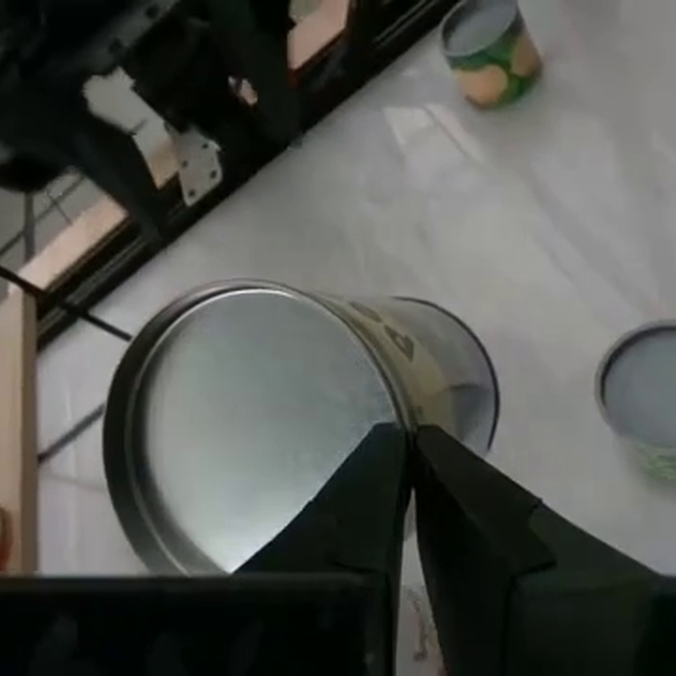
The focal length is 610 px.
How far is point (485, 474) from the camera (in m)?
0.083
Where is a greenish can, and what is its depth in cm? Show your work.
Pixel: (491, 53)
Edges: (451, 68), (526, 33)
Apparent span = √((526 - 451)² + (68 - 33)²) = 83 px
Physical span ≈ 5.8 cm
Distance from the camera = focal length · physical span / apparent span = 610 · 5.8 / 83 = 42.6 cm
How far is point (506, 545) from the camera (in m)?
0.064
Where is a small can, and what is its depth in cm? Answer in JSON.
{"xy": [671, 384], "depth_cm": 27.5}
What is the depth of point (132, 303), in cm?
63.6
